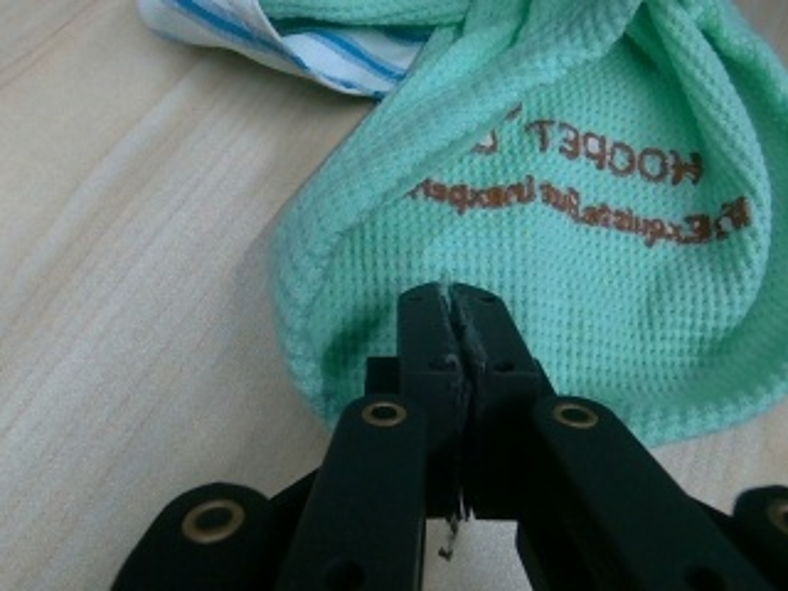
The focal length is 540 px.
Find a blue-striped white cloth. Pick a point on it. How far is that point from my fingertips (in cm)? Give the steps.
Where the fingertips would meet: at (444, 331), depth ≈ 11.4 cm
Blue-striped white cloth: at (296, 38), depth ≈ 12.5 cm
Forward = object depth − fingertip depth = 12.5 − 11.4 = 1.1 cm
Right of the fingertips ≈ -3.4 cm
Down from the fingertips ≈ -6.8 cm
Total distance = √(forward² + right² + down²) = √(1.1² + (-3.4)² + (-6.8)²) = 7.7 cm
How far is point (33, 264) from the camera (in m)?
0.108
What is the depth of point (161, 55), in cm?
12.5
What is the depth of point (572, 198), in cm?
12.6
